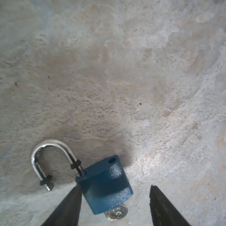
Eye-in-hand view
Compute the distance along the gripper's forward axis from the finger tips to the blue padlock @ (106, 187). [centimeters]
0.5 cm

